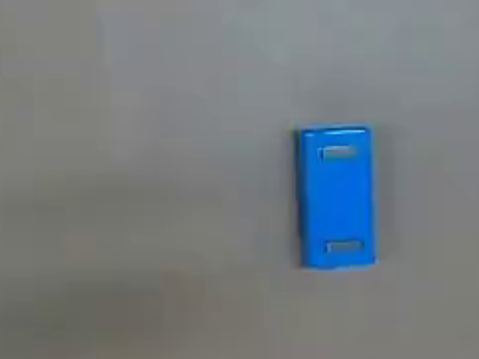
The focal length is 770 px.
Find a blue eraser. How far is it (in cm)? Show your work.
Location: (334, 154)
Edge pixels: (333, 126), (338, 266)
Span in the image = sqrt((338 - 333)^2 + (266 - 126)^2) = 140 px
Actual span: about 10.8 cm
Distance = focal length * actual span / span in the image = 770 * 10.8 / 140 = 59.4 cm
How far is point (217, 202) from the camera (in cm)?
60.9
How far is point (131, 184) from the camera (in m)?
0.61
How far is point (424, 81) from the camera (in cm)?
60.0
